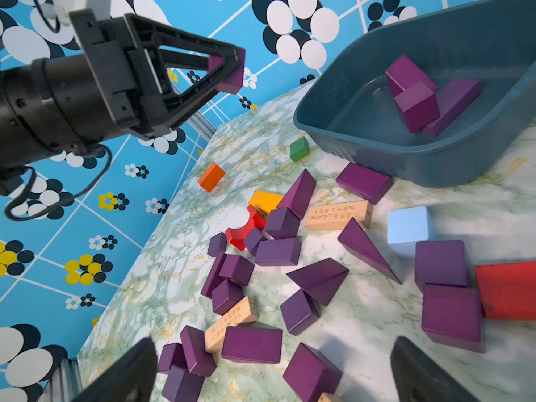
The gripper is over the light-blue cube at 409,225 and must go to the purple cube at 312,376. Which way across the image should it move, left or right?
left

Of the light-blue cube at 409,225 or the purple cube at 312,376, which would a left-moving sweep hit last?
the purple cube

